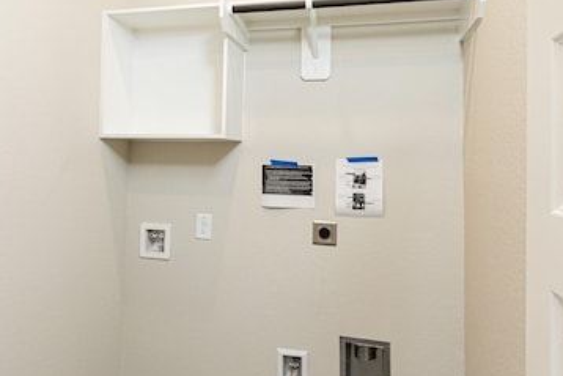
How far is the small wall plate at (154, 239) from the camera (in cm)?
219.7
